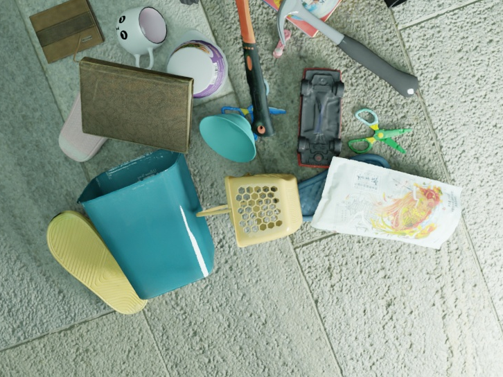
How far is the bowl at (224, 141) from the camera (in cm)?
120.7
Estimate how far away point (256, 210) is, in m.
1.093
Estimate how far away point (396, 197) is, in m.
1.163
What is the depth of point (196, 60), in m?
1.109
